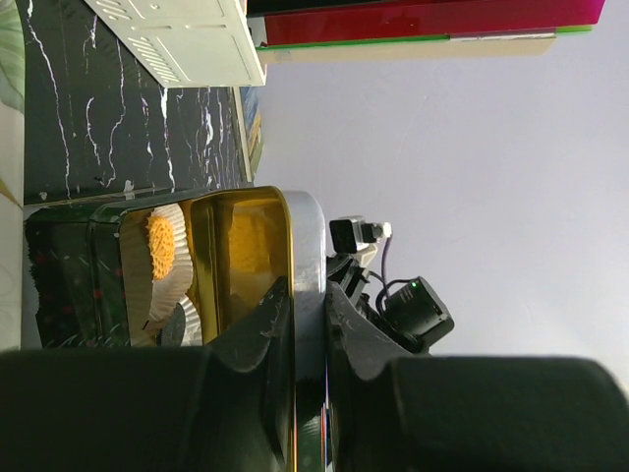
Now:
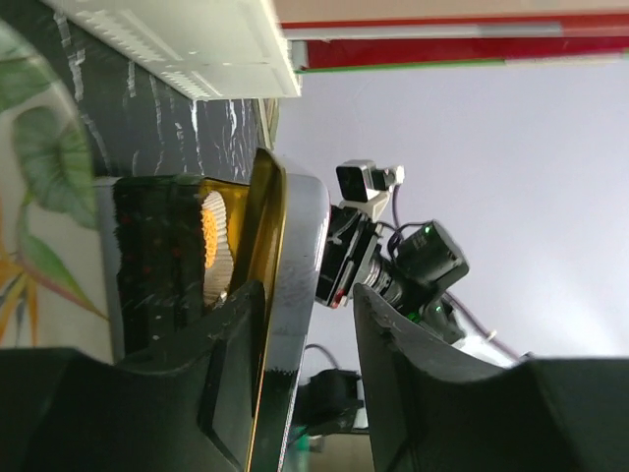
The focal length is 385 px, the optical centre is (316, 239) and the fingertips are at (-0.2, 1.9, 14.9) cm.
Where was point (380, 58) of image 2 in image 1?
[337, 34]
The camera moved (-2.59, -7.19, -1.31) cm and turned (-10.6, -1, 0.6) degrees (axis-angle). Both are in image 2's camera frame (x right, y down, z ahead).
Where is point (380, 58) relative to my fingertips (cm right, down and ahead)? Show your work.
In image 1: (337, 34)
Lens distortion: small
Without the rotation = (337, 34) rotated by (10.6, 1, -0.6) degrees = (344, -69)
Shift in y = -69 - 58 = -127 px
Pixels from centre = -69 - 239 = -308 px
Depth = (focal length * move down - pixels from centre * move ahead) / shift = (385 * (-7.19) - (-308) * (-1.31)) / (-127) = (-2768.15 - 403.48) / (-127) = -3171.63 / (-127) = 25.0 cm
Right of the camera ~ 4.3 cm
Down from the camera ~ -11.9 cm
Offset = (right, down, depth) - fingertips = (4.3, -11.9, 25.0) - (-0.2, 1.9, 14.9) = (4.5, -13.8, 10.1) cm
Is that point where the fingertips would close? no
